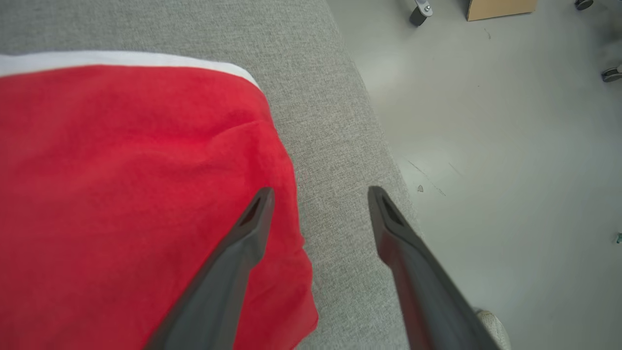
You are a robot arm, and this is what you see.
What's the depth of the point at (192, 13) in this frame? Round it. 15 centimeters.
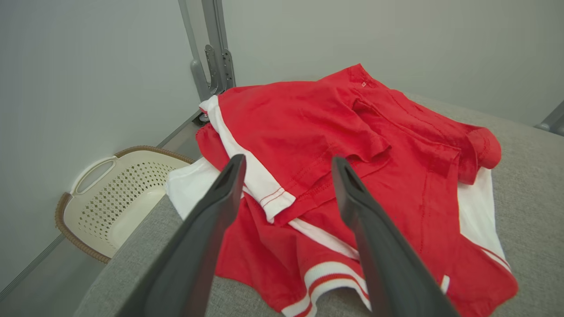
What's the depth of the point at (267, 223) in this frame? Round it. 15 centimeters.
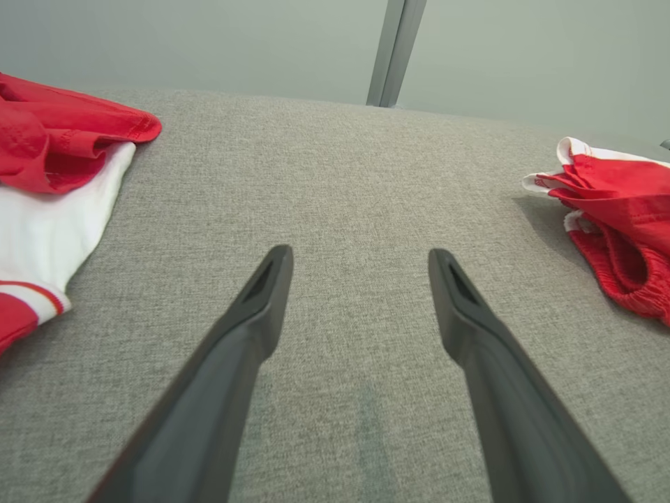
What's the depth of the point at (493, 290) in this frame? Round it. 18 centimeters.
